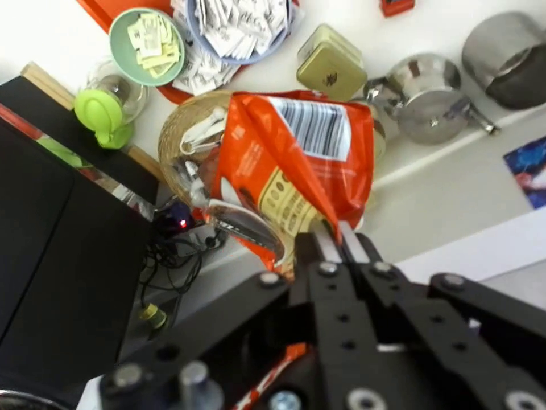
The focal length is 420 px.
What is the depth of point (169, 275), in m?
0.978
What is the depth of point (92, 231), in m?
0.654
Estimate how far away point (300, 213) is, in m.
0.167
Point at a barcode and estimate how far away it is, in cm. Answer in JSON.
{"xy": [317, 121], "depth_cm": 17.3}
